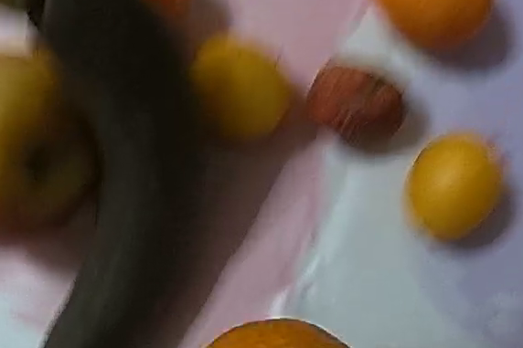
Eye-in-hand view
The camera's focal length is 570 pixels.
**If the image were flipped left-to-right, on which side of the small red fruit at (356, 101) would the blackened banana at (127, 161) be, right or left?**
Right

**Which sideways nudge to the blackened banana at (127, 161) is the risky one with the small red fruit at (356, 101) nearby, right or left from the camera's view?**
Right

